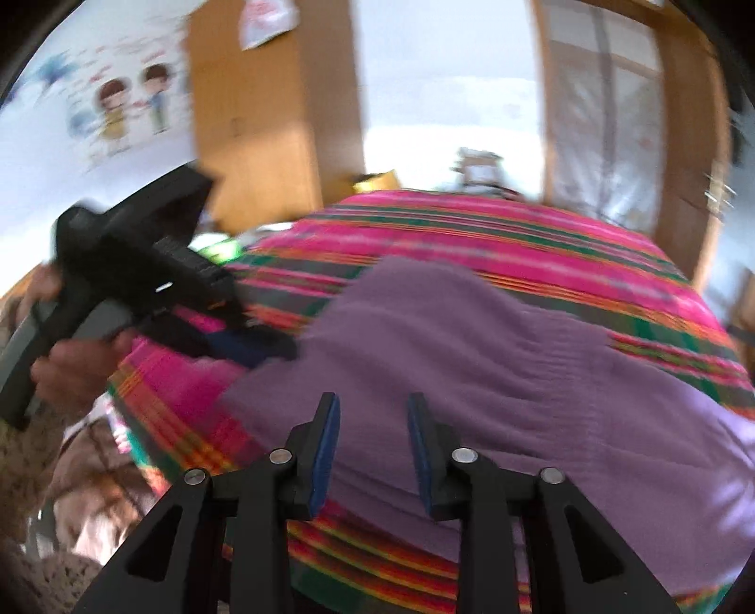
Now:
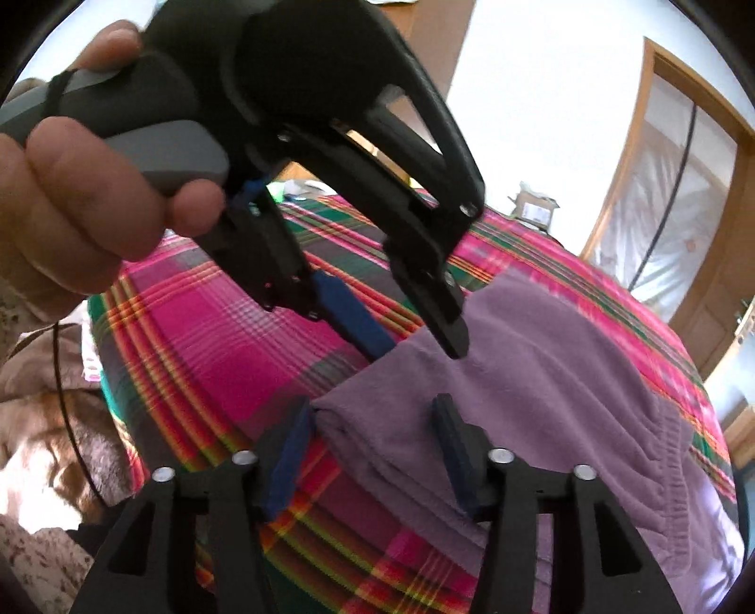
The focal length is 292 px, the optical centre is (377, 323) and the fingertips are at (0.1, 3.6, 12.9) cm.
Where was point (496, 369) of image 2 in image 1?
[354, 350]
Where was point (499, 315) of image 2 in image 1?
[364, 297]
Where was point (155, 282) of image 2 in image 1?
[145, 358]
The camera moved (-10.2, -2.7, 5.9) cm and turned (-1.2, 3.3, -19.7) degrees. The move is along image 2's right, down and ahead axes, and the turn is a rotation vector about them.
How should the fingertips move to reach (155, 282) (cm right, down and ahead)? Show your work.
Same point in image 1: (145, 358)
Lens distortion: too large to triangulate
Depth by eye ≈ 17.2 cm
Right of the camera ≈ -16.8 cm
Down from the camera ≈ -3.1 cm
Offset = (right, down, depth) - fingertips = (-16.8, -3.1, 17.2) - (0.1, 3.6, 12.9) = (-16.9, -6.7, 4.3) cm
Would the fingertips close on that exact spot? no
